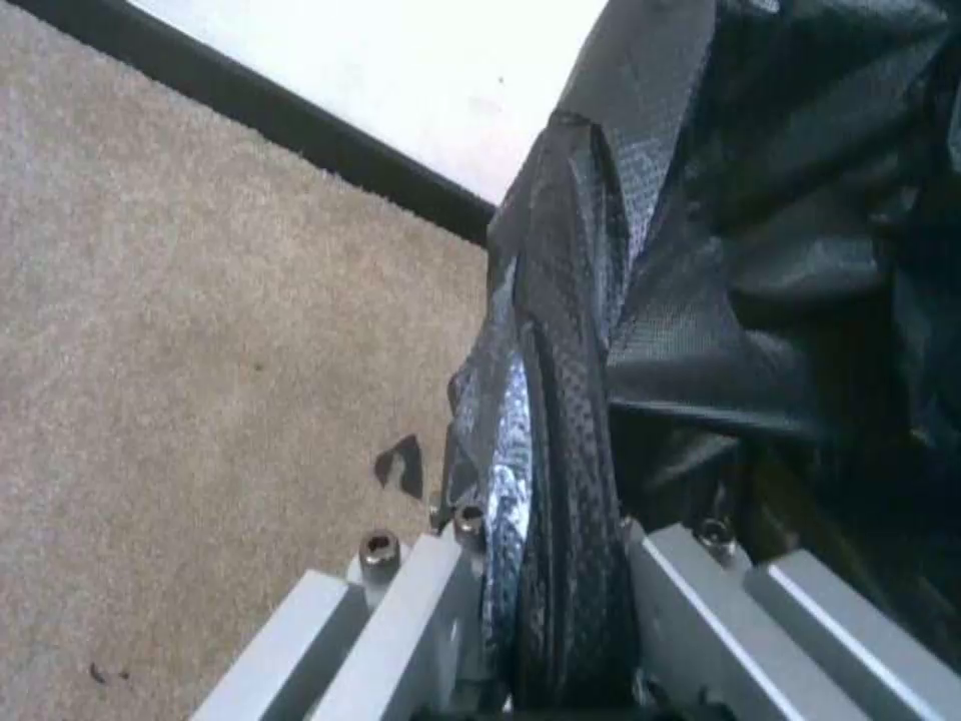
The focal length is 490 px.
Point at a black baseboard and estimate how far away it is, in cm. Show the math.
Location: (121, 31)
Endpoints: (245, 125), (268, 81)
Size in the image = √((268 - 245)² + (125 - 81)²) = 50 px
True size ≈ 4.9 cm
Depth = focal length × true size / size in the image = 490 × 4.9 / 50 = 48.0 cm
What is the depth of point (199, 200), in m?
0.473
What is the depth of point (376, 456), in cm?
47.1
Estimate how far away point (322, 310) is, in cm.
49.8
